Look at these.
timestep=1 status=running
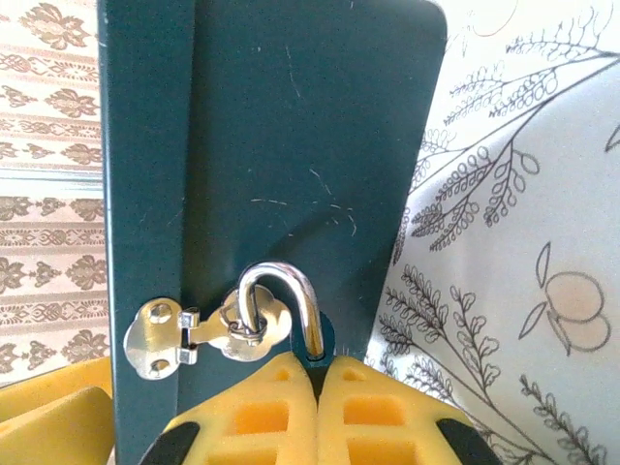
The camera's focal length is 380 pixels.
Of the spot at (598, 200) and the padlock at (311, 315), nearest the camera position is the spot at (598, 200).
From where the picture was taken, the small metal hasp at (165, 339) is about 3 in away.
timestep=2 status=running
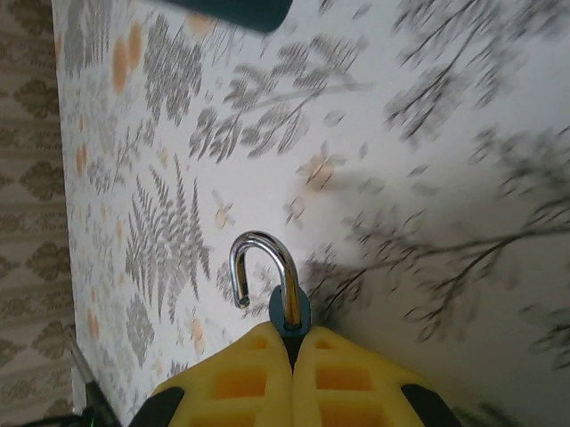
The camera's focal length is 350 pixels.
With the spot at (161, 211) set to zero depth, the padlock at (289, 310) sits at -5 in.
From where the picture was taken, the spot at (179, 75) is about 7 in away.
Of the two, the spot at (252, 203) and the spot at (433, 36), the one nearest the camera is the spot at (433, 36).
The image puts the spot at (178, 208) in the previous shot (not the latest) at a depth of 3 in.
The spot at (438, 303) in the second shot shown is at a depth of 3 in.
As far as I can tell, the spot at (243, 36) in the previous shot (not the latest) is 3 in from the camera.
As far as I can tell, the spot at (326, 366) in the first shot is 3 in from the camera.
